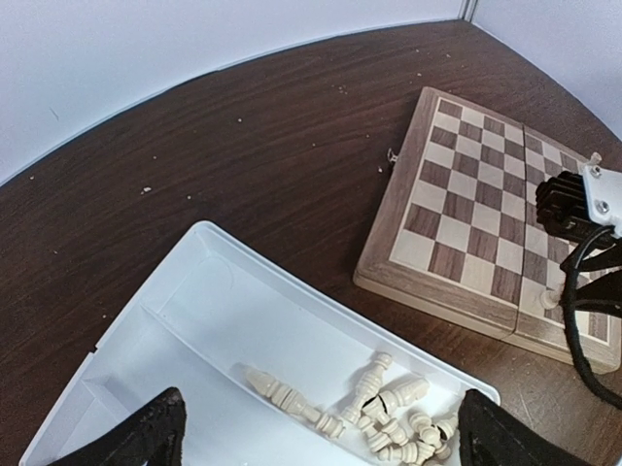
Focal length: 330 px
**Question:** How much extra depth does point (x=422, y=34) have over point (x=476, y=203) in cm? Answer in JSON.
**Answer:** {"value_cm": 23.4}

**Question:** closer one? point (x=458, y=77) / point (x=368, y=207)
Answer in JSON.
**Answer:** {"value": "point (x=368, y=207)"}

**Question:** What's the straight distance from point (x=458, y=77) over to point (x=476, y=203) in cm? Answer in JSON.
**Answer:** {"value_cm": 28.7}

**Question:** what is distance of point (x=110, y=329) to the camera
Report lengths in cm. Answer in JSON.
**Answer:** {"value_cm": 20.3}

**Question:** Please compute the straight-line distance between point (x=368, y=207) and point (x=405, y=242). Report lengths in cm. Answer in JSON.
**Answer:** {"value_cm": 6.2}

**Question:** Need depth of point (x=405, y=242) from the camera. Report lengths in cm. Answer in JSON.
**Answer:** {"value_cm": 26.8}

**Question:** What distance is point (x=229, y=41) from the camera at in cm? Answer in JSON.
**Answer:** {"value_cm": 43.0}

